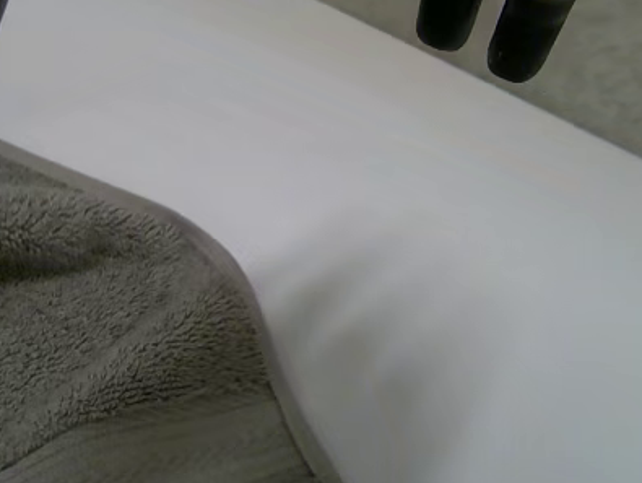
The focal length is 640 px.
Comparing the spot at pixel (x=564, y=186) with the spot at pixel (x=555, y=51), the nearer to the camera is the spot at pixel (x=564, y=186).
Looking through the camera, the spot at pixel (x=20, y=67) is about 37.0 cm away.
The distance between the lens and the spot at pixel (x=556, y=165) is 50.7 cm.
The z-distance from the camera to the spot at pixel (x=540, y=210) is 44.0 cm.
